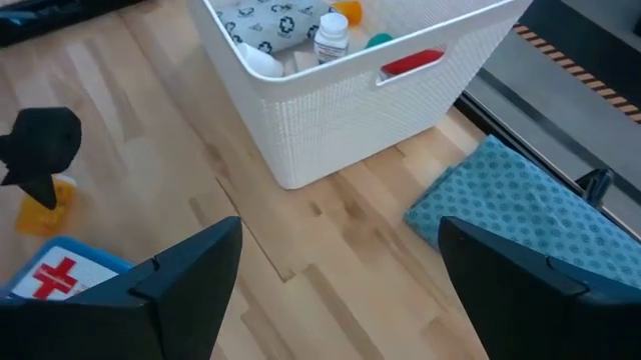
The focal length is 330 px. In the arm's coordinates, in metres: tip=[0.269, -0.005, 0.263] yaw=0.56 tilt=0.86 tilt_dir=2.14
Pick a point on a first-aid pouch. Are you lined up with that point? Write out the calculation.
First-aid pouch: at (60, 275)
Where the gripper would land, going straight down: (332, 319)
Offset right in the picture ~ -0.267 m
Offset up in the picture ~ 0.034 m
Picture right, in the arm's axes = (cos(yaw), sin(yaw)) = (cos(0.56), sin(0.56)) = (0.847, 0.531)
Picture up, in the arm's axes = (-sin(yaw), cos(yaw)) = (-0.531, 0.847)
Move = offset right * picture right + offset up * picture up = -0.267 * (0.847, 0.531) + 0.034 * (-0.531, 0.847) = (-0.244, -0.113) m
Goal = tip + move = (0.269, -0.005) + (-0.244, -0.113) = (0.025, -0.118) m
Distance to move = sqrt((-0.244)**2 + (-0.113)**2) = 0.269 m
Lined up (within 0.02 m)? 0.269 >= 0.02, so no
